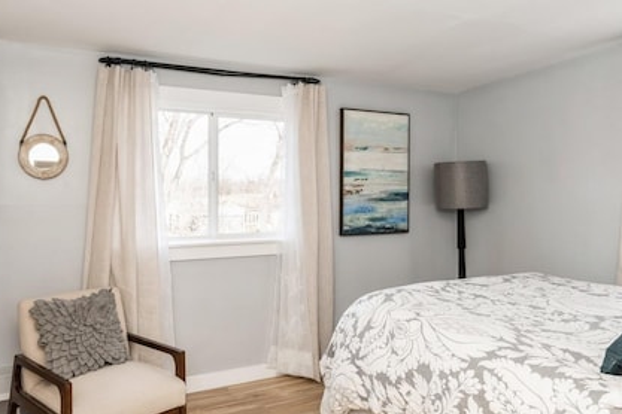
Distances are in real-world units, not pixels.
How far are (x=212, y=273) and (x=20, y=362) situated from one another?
139cm

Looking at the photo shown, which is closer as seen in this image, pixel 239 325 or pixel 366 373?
pixel 366 373

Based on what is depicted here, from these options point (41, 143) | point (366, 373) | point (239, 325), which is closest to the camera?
point (366, 373)

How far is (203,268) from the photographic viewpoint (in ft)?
11.5

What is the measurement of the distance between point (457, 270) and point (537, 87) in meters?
1.82

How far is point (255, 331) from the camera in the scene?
3.72 m

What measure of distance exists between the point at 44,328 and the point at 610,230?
3628 millimetres

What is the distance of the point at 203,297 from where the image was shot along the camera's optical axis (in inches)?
138

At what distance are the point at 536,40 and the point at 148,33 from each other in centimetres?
247

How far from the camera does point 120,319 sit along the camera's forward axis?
2893 mm

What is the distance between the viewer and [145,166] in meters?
3.15

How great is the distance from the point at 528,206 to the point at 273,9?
266cm

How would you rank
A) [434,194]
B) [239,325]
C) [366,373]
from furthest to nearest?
[434,194], [239,325], [366,373]

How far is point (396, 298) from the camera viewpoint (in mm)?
2605

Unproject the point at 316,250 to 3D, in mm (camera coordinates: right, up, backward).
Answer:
(41, -345, -3762)

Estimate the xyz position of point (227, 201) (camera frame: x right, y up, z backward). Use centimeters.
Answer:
(-66, 4, -368)

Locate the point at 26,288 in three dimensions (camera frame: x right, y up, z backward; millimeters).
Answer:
(-1830, -519, -2952)

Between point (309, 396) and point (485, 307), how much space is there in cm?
154

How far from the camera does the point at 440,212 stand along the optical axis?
4.58 metres

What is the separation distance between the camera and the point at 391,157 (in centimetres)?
424

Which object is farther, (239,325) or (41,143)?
(239,325)

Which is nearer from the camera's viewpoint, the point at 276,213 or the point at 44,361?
the point at 44,361

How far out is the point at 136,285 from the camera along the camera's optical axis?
3109 mm
